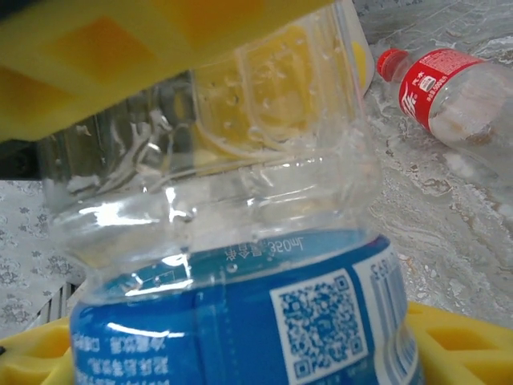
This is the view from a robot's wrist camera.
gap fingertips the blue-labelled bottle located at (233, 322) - 1.8 inches
